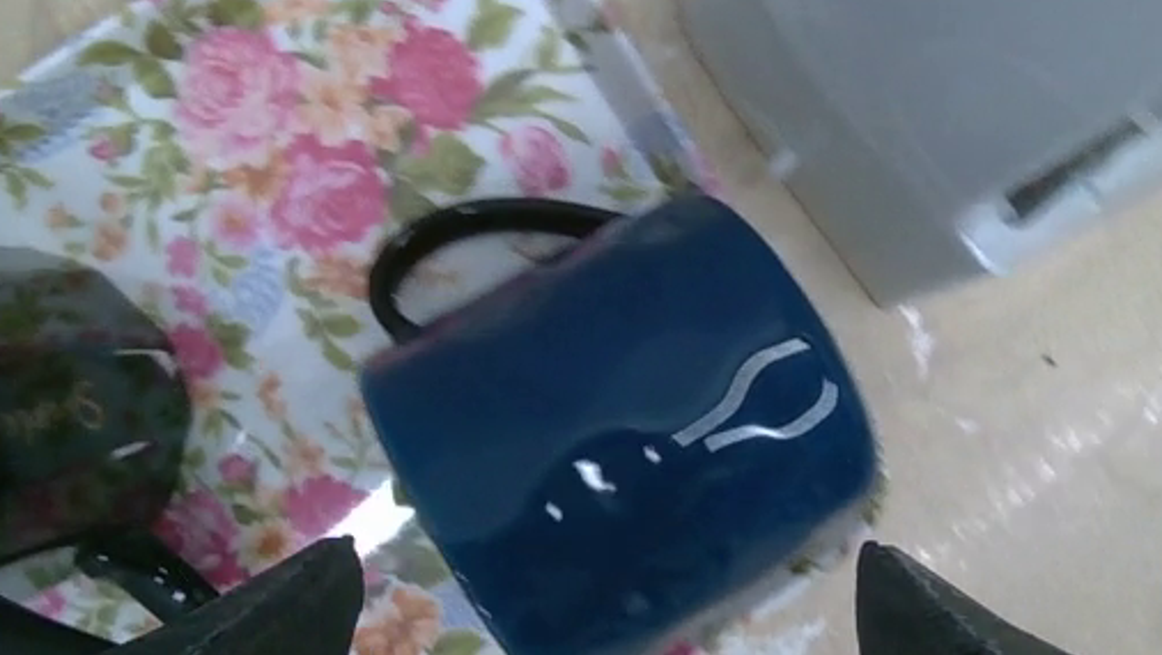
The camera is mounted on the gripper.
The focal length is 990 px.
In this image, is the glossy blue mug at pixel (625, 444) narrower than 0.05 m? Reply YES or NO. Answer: NO.
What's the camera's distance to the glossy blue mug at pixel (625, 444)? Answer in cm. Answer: About 18.2 cm.
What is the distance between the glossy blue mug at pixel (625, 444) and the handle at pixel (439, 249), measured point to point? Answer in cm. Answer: About 10.4 cm.
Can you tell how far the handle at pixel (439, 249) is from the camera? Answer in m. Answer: About 0.259 m.
